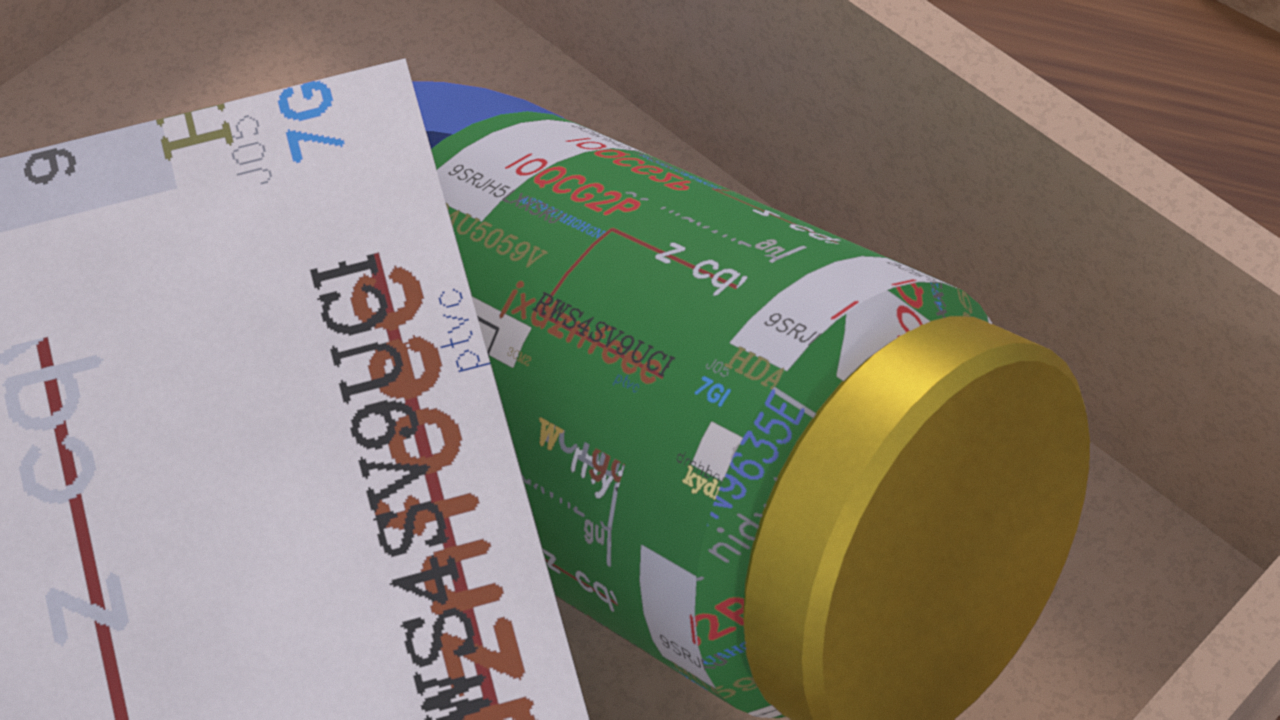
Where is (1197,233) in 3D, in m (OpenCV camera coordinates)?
(0.097, -0.022, 0.396)

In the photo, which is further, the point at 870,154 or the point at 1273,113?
the point at 1273,113

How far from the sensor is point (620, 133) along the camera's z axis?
497 mm

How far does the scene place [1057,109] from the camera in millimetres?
410

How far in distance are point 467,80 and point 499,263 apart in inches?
6.29

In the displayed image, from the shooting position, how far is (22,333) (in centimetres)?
33.0

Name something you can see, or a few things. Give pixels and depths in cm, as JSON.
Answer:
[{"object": "jar", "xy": [761, 431], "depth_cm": 31.7}]

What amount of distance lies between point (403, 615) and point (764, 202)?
7.61 inches

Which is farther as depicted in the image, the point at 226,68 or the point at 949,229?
the point at 226,68

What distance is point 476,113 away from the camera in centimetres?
46.7

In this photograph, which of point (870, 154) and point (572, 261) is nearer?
point (572, 261)

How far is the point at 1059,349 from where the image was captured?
1.458 ft

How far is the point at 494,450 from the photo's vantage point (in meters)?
0.33

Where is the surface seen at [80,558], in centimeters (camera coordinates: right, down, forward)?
(-7.9, 2.8, 32.0)

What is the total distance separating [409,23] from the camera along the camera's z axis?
0.51m

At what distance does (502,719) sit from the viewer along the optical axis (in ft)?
1.03

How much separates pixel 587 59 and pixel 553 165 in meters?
0.14

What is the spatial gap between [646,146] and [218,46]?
9.9 centimetres
